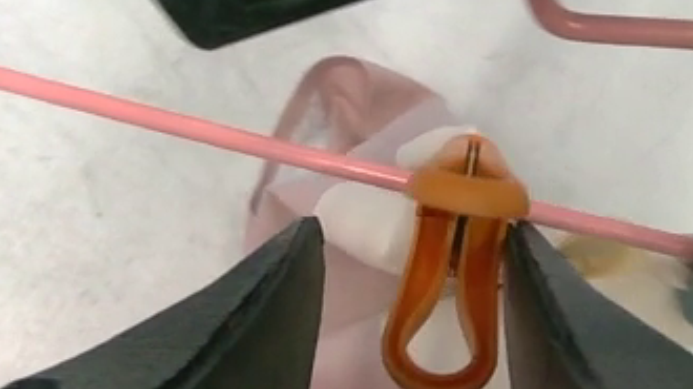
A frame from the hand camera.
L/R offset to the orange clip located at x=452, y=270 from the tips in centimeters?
right: 0.7 cm
